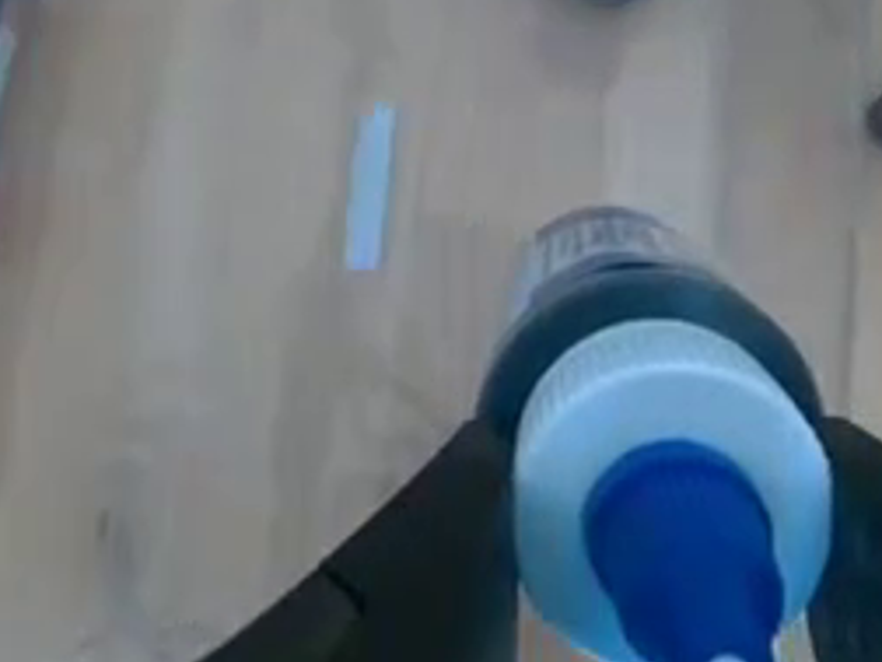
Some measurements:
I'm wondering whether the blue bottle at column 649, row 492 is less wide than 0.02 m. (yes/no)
no
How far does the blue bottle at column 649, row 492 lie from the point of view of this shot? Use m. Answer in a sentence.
In this image, the depth of the blue bottle at column 649, row 492 is roughly 0.087 m.
